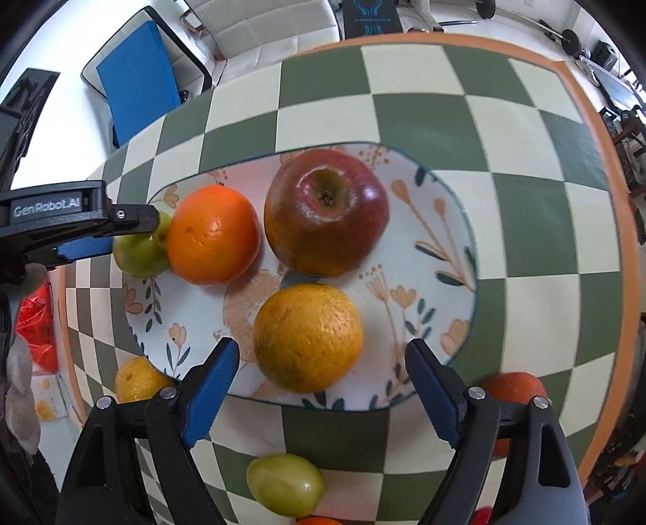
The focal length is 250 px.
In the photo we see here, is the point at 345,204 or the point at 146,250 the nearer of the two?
the point at 345,204

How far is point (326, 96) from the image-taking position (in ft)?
0.555

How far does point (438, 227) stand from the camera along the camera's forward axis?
0.422 feet

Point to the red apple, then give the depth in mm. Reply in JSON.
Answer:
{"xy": [326, 212], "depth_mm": 100}

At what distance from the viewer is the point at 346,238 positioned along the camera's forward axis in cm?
10.4

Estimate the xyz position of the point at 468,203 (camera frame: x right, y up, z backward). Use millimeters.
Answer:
(99, 47, -142)

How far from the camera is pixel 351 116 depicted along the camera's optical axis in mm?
163

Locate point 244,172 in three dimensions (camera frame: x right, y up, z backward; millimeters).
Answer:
(-53, 70, -156)

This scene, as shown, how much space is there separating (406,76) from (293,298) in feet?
0.662

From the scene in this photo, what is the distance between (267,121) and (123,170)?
0.761ft

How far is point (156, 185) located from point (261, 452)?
0.282 metres

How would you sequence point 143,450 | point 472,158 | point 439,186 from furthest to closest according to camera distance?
1. point 143,450
2. point 472,158
3. point 439,186

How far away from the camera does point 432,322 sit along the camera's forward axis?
0.428ft

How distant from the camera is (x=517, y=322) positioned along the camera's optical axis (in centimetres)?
12.9

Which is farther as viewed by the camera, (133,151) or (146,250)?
(133,151)

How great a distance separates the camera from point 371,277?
14.9 centimetres

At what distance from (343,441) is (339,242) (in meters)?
0.147

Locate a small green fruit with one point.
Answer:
(285, 488)

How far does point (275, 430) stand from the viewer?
0.169 meters

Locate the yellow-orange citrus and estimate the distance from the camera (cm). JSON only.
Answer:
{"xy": [308, 337], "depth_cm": 10.3}

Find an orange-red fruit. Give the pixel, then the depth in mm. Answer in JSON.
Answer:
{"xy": [513, 387], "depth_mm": 99}
